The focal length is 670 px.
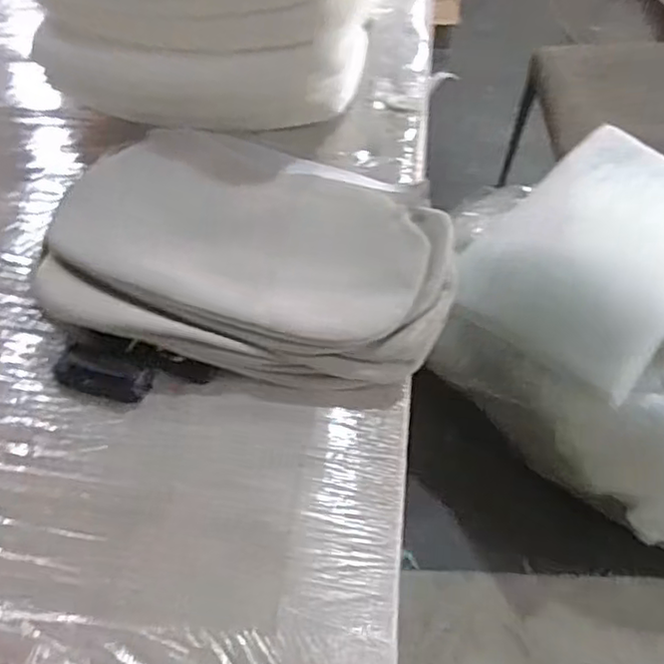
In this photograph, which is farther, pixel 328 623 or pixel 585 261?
pixel 585 261

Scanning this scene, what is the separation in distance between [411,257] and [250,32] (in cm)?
36.8

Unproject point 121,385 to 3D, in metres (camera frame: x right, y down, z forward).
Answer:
(-0.232, 0.059, 0.732)

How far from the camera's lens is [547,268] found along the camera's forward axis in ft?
4.086

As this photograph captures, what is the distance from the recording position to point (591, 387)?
1184mm

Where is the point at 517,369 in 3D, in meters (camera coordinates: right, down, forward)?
(0.369, 0.074, 1.322)

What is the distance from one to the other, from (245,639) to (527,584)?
92.2 cm

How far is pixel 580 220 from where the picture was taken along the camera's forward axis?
1224 mm

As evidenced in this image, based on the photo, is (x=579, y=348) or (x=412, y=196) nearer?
(x=412, y=196)

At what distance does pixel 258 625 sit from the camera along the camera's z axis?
59.7cm

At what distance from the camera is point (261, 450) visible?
69.8 cm

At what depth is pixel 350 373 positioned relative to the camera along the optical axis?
0.723 meters

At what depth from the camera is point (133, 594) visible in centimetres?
61.8

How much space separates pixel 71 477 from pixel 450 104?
185.4cm

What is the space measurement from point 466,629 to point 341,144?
0.979 m

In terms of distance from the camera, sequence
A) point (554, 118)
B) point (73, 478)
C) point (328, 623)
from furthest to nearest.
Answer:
1. point (554, 118)
2. point (73, 478)
3. point (328, 623)

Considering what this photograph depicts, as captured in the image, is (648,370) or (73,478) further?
(648,370)

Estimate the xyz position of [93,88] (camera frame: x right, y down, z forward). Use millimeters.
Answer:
(-329, -336, 919)

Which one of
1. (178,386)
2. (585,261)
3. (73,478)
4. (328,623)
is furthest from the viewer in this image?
(585,261)

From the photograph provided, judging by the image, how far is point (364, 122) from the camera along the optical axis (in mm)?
1024

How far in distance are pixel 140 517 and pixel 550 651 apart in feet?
3.204

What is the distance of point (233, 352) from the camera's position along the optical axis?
0.747 metres

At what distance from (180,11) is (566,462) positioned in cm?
101.9
